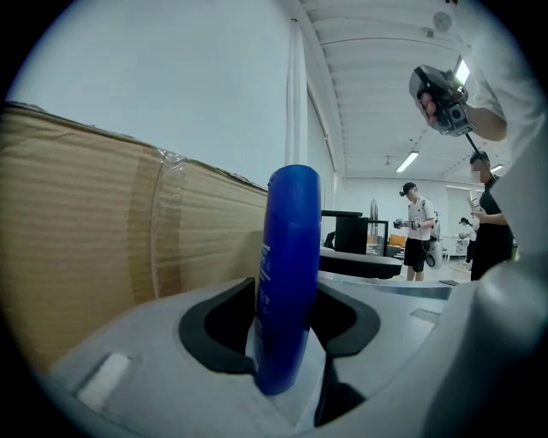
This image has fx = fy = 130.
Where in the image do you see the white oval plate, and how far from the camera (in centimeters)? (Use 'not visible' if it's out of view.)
not visible
